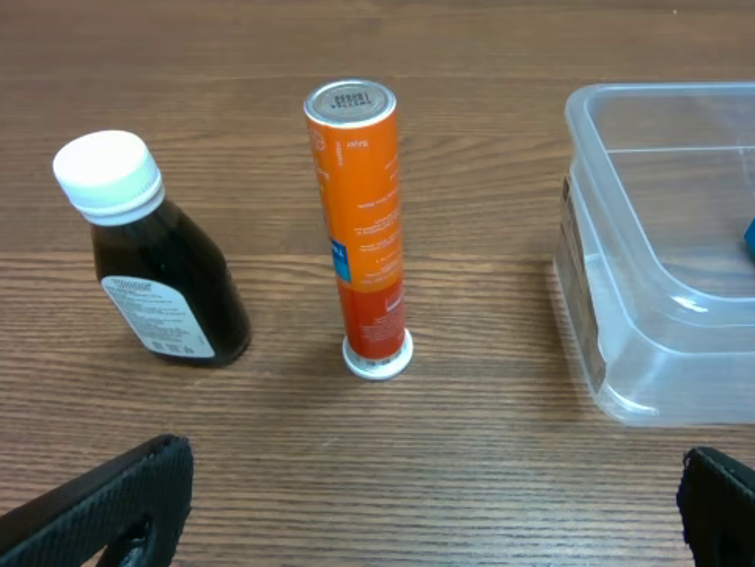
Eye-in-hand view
1. If you packed items into a bag while scanning the picture left to right, would the bottle near (165, 281) go in after the orange cylindrical tube?
no
2. Trimming the image from the top edge downward, which of the bottle near (165, 281) or the orange cylindrical tube stays visible longer?
the bottle
3. Reading the image from its right edge, does the white cap near (106, 167) come later than the orange cylindrical tube?
yes
